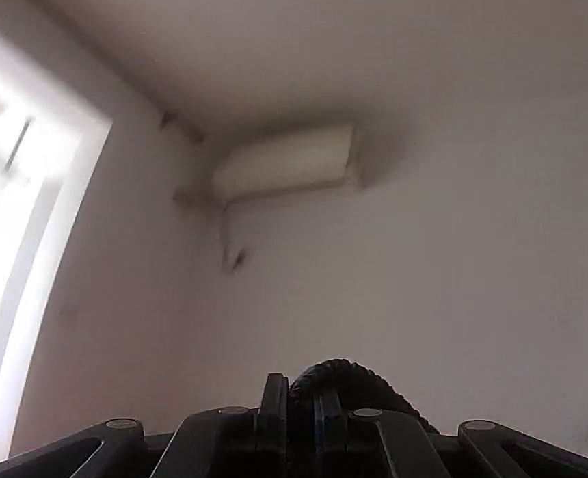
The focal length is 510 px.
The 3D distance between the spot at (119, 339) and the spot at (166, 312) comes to 0.3 meters.
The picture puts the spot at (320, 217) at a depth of 2.3 meters.
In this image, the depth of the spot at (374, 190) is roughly 2.2 meters.
